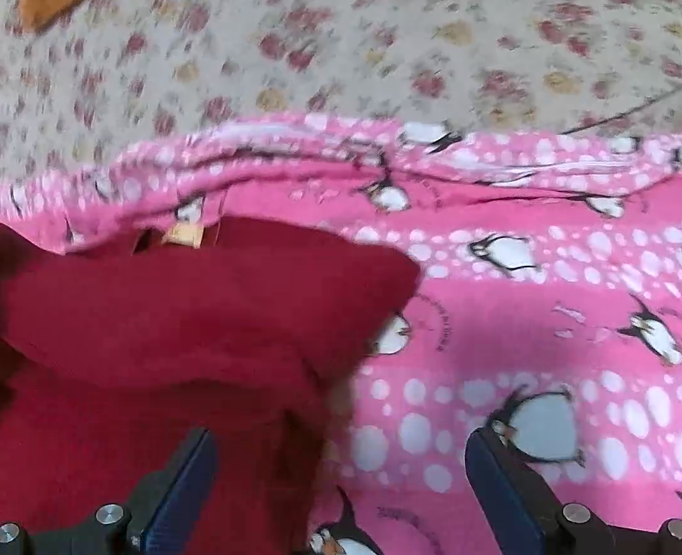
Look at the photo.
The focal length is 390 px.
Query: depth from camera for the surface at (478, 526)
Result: 14.0 cm
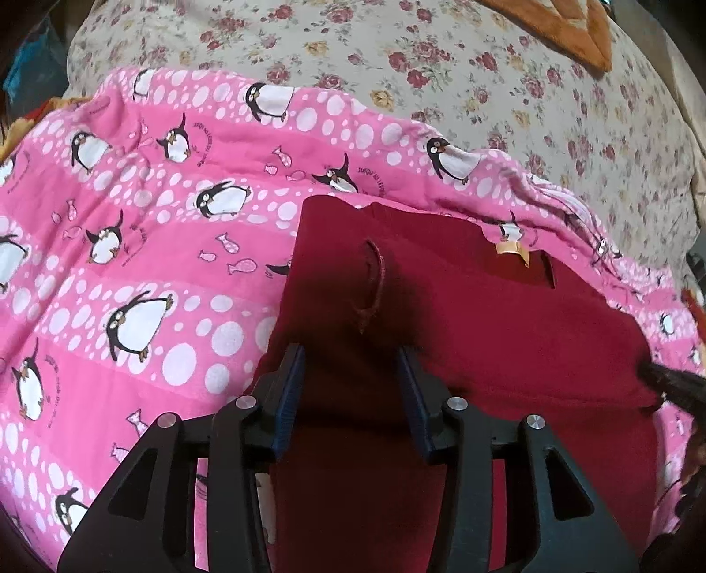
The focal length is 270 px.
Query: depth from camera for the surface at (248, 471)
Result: 5.3 cm
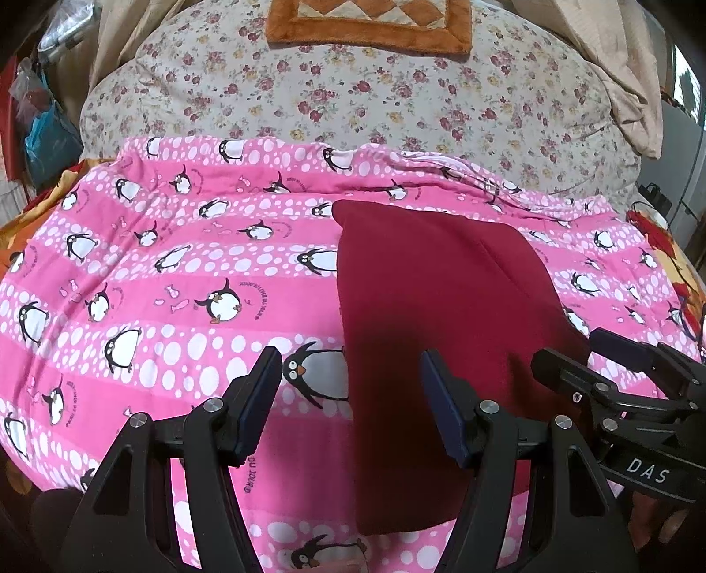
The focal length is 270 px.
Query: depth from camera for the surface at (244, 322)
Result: 22.1 cm
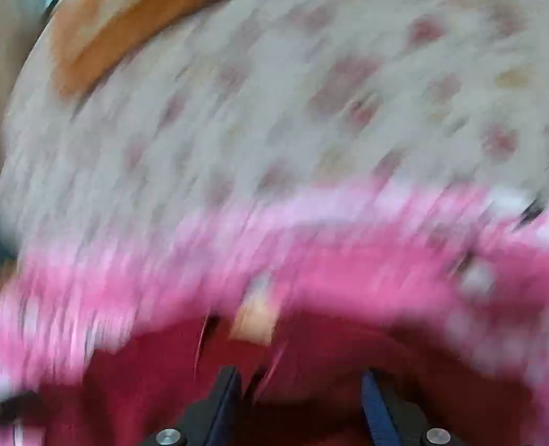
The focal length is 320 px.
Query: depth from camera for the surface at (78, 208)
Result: 46.8 cm
